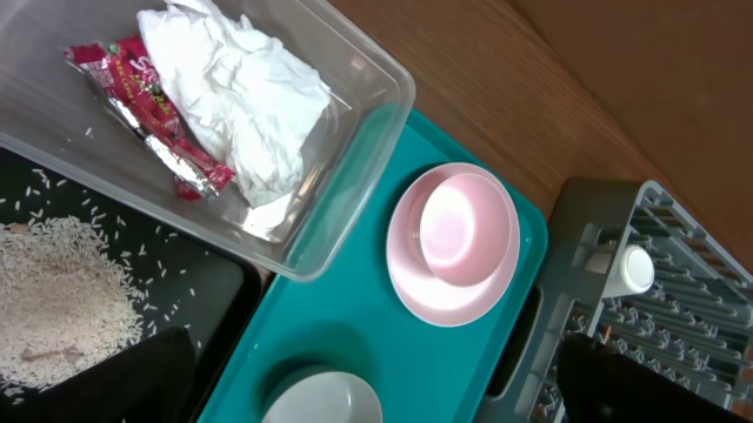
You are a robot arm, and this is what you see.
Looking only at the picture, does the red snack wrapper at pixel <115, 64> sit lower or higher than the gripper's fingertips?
In the picture, the red snack wrapper at pixel <115, 64> appears higher than the gripper's fingertips.
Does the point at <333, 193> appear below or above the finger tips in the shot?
The point at <333, 193> appears above the finger tips in the shot.
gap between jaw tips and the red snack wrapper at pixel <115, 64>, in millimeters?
The gap is 292 mm.
